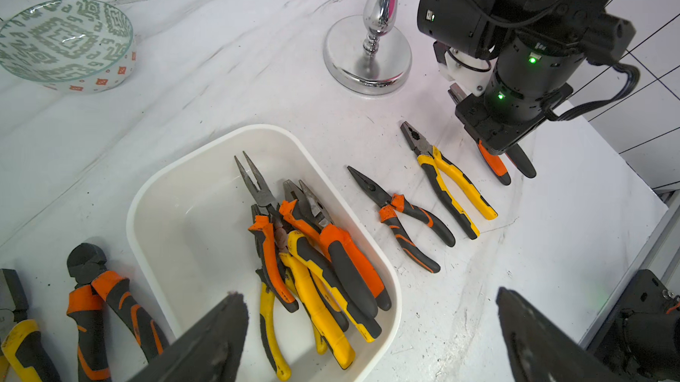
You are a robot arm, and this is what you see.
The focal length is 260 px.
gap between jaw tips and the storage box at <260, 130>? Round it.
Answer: It's 22 centimetres.
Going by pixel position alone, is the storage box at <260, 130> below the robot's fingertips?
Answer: No.
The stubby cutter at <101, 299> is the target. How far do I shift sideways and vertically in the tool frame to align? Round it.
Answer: Shift 24 centimetres left and 13 centimetres down.
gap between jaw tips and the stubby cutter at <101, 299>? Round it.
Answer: It's 29 centimetres.
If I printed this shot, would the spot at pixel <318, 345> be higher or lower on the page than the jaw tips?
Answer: The spot at pixel <318, 345> is lower in the shot.
